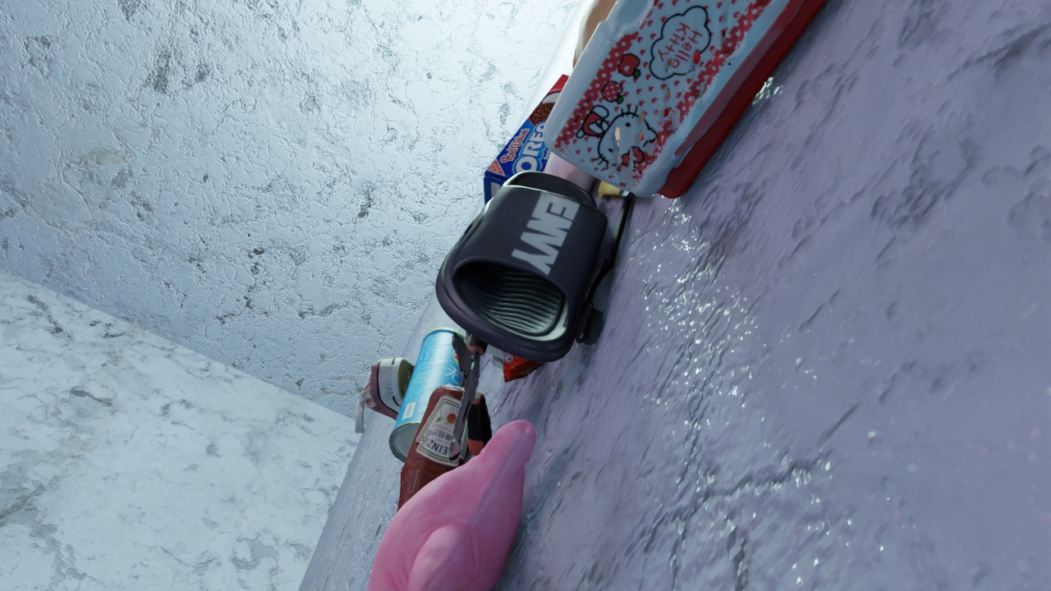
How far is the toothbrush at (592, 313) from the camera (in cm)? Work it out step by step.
Opposite edges: (625, 195), (586, 344)
Actual size across the view: about 11.3 cm
Apparent size = sqrt((625 - 586)^2 + (344 - 195)^2) = 154 px
Focal length: about 750 px
Depth = focal length * actual size / apparent size = 750 * 11.3 / 154 = 55.0 cm
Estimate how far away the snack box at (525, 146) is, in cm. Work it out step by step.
Opposite edges: (567, 77), (483, 183)
Actual size across the view: about 15.4 cm
Apparent size = sqrt((567 - 483)^2 + (183 - 77)^2) = 135 px
Depth = focal length * actual size / apparent size = 750 * 15.4 / 135 = 85.6 cm
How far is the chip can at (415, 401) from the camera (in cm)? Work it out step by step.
Opposite edges: (450, 328), (402, 461)
Actual size across the view: about 18.4 cm
Apparent size = sqrt((450 - 402)^2 + (461 - 328)^2) = 141 px
Depth = focal length * actual size / apparent size = 750 * 18.4 / 141 = 97.9 cm
